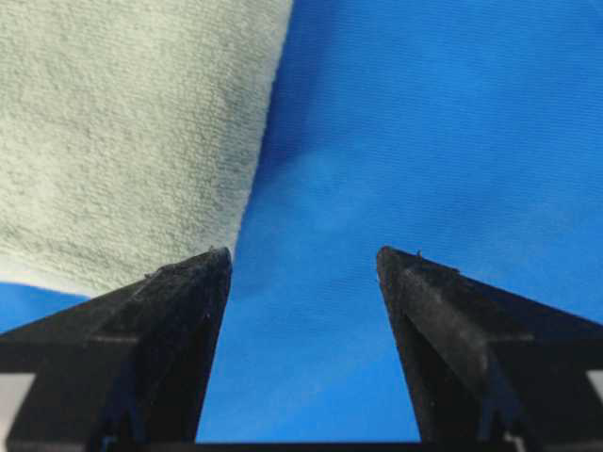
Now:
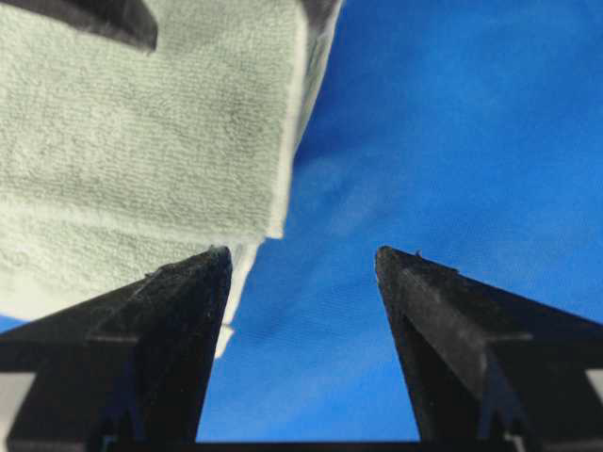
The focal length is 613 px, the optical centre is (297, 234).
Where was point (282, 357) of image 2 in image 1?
[281, 354]
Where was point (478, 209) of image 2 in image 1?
[470, 195]
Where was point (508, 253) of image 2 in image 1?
[503, 238]
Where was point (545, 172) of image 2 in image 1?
[538, 153]
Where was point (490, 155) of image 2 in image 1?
[479, 139]
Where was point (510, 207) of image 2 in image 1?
[503, 191]
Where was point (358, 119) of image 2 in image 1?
[343, 111]
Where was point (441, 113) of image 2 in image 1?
[427, 100]
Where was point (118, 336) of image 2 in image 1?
on the gripper
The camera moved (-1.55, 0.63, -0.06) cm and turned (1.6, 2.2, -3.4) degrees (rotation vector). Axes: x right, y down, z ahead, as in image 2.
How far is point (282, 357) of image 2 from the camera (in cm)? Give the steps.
Same point in image 1: (281, 354)
Lens distortion: small
With the camera's turn undone = (281, 354) rotated by (-1.6, -2.2, 3.4) degrees = (250, 370)
Parallax in x = 250 - 282 = -32 px
Pixels from centre = 250 - 297 = -47 px
Depth = (focal length * move right - pixels from centre * move ahead) / parallax = (613 * (-1.55) - (-47) * (-0.06)) / (-32) = (-950.15 - 2.82) / (-32) = -952.97 / (-32) = 29.8 cm
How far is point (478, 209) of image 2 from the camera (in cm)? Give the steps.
Same point in image 1: (470, 195)
Lens distortion: small
With the camera's turn undone = (470, 195) rotated by (-1.6, -2.2, 3.4) degrees = (446, 222)
Parallax in x = 446 - 478 = -32 px
Pixels from centre = 446 - 297 = 149 px
Depth = (focal length * move right - pixels from centre * move ahead) / parallax = (613 * (-1.55) - 149 * (-0.06)) / (-32) = (-950.15 - (-8.94)) / (-32) = -941.21 / (-32) = 29.4 cm
